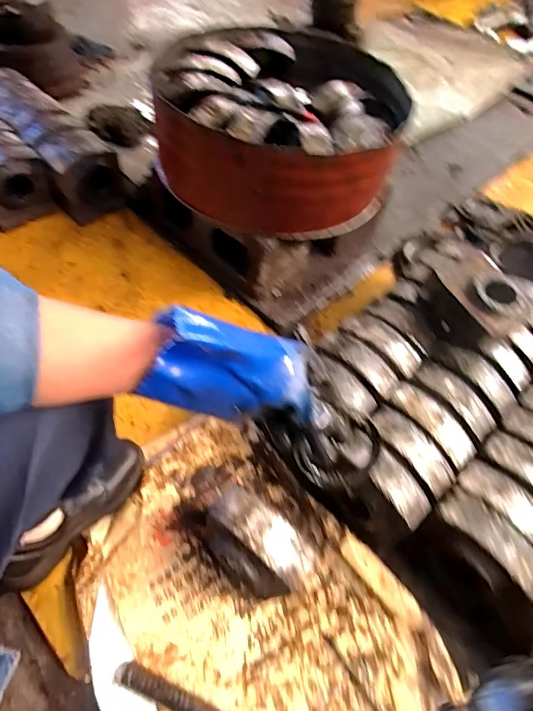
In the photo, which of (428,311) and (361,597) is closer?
(361,597)

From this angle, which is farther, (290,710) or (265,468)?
(265,468)

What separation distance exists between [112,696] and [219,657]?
0.151m

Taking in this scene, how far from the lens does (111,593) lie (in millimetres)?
660

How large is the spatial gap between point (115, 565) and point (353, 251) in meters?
0.896

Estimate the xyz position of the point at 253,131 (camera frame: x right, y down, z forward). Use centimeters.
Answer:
(-2.3, -40.9, 75.1)

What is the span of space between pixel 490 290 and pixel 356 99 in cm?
48.1

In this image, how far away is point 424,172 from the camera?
1.366 m

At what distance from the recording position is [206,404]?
0.371 meters

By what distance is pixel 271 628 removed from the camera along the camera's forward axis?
2.269 ft

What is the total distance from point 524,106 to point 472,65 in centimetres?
33.4

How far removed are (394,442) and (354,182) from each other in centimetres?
49.3

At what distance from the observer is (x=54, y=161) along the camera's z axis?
103.7 centimetres

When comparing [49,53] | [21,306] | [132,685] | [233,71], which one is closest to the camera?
[21,306]

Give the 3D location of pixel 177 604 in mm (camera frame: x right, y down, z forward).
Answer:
(-135, 374, 669)

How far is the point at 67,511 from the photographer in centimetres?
63.7

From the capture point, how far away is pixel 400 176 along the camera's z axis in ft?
4.359

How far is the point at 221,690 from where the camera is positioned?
2.107 feet

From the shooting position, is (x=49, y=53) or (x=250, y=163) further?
(x=49, y=53)

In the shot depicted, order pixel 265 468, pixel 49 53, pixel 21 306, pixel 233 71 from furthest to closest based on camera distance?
1. pixel 49 53
2. pixel 233 71
3. pixel 265 468
4. pixel 21 306

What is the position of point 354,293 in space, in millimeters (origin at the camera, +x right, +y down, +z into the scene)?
(224, -158, 1071)

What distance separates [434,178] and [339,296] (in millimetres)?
640

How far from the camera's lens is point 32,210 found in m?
1.099
